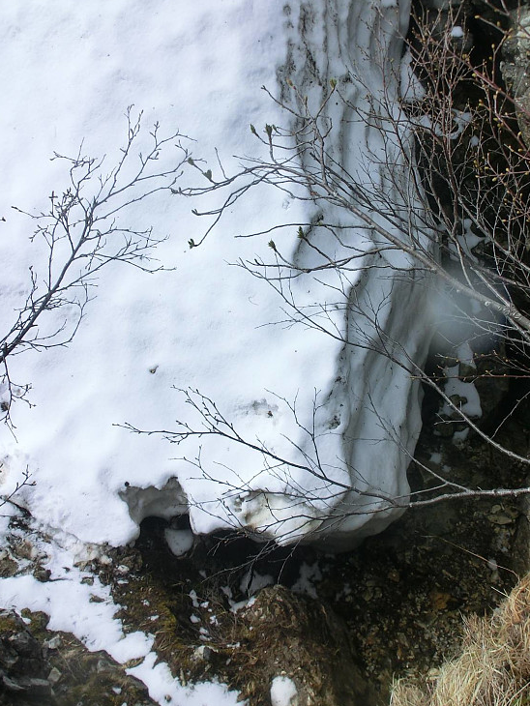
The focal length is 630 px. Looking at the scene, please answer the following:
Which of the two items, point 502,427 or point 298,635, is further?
point 502,427

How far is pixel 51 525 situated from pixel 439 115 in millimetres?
3459

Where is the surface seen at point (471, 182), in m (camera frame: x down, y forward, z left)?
(-1.46, 5.26, -1.77)

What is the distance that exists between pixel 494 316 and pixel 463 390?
0.64 meters

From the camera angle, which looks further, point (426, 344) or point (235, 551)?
point (426, 344)

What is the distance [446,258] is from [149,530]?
3238mm

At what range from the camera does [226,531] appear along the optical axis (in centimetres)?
386

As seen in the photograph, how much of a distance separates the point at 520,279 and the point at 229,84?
8.63 feet

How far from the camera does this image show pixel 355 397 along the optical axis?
388cm

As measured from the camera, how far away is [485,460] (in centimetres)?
478

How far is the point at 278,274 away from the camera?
3997 millimetres

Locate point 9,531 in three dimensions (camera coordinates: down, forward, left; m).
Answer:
(1.06, 3.87, 1.52)

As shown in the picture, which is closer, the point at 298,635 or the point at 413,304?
the point at 298,635

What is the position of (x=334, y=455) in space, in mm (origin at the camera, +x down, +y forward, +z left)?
(596, 3670, -405)

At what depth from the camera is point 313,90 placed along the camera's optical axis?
14.7 feet

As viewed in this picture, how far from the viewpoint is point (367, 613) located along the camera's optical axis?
167 inches

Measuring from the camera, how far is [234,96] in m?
4.40

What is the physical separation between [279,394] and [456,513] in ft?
5.97

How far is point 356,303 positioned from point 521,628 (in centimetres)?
199

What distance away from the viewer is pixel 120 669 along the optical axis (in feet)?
11.5

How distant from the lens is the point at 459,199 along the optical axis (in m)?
3.66
